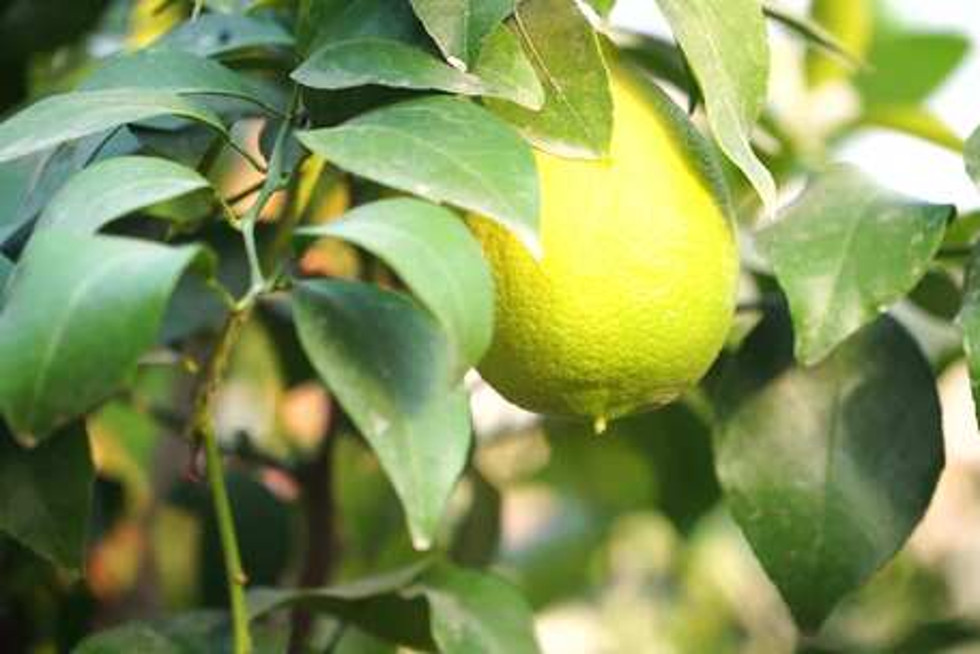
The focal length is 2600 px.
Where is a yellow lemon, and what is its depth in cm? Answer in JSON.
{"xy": [615, 272], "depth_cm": 63.0}
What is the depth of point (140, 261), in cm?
53.2
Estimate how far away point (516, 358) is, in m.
0.637
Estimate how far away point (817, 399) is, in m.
0.723
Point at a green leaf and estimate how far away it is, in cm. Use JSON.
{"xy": [828, 459], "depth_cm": 71.0}
